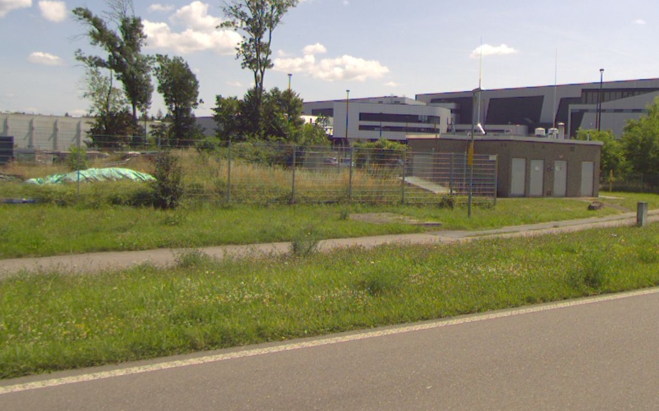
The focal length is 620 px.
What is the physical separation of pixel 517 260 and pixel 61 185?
52.1 feet

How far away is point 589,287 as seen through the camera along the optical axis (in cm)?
766

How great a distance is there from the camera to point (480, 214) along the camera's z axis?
935 inches

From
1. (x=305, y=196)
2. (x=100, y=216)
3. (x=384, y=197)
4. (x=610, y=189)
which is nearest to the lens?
(x=100, y=216)

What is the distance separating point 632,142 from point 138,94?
52.1 meters

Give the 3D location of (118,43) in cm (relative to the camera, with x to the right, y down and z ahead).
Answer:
(-2391, -1777, 6948)

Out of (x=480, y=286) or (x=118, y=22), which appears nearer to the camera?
(x=480, y=286)

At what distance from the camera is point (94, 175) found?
22096mm

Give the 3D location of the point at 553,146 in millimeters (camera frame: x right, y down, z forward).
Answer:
(13247, -3403, 36543)

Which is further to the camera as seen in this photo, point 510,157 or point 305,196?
point 510,157

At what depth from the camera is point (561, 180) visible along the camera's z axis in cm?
3711

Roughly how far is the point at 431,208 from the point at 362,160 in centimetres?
1411

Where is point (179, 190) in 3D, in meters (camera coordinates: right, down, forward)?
(-5.15, -0.52, 21.32)

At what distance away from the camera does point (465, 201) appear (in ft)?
89.7

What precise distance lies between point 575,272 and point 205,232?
1082 centimetres

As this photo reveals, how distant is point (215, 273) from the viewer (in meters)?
8.50

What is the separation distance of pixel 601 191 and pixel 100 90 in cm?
6083

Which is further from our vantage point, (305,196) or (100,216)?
(305,196)

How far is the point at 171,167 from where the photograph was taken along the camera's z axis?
69.4 feet

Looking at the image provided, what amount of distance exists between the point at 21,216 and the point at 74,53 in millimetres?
55428

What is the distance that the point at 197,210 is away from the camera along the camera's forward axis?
19885 millimetres

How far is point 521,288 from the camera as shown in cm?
729

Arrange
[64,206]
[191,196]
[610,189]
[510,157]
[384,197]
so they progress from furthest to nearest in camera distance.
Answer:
[610,189], [510,157], [384,197], [191,196], [64,206]
